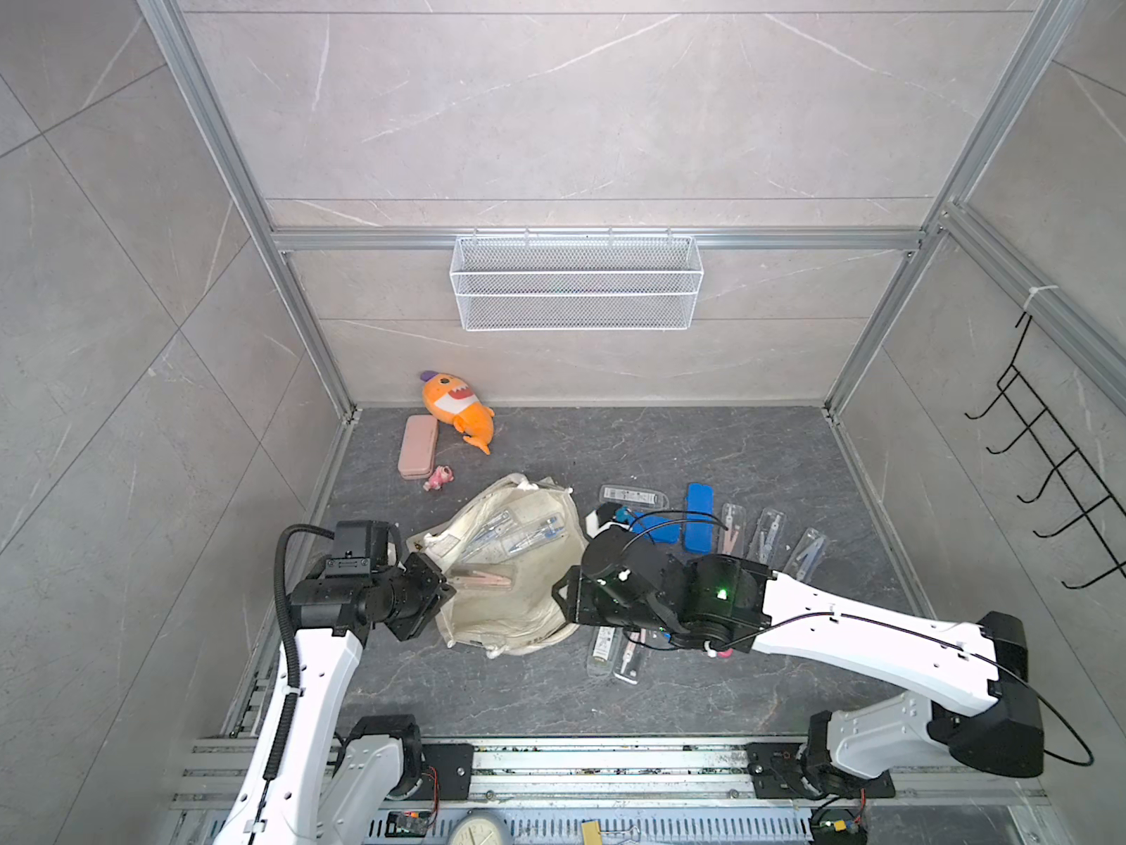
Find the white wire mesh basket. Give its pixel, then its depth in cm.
(570, 289), 90.1 cm
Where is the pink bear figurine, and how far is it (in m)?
(441, 475), 1.072 m
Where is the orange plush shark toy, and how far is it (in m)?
(450, 400), 1.129 m
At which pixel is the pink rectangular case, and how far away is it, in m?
(418, 446), 1.126 m
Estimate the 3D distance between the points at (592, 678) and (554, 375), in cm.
66.4
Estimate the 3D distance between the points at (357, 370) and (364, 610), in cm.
80.4
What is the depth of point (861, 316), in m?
1.08
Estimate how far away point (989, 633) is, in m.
0.43
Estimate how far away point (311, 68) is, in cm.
75.1
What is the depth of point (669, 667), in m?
0.85
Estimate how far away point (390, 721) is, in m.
0.68
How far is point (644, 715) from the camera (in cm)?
80.6
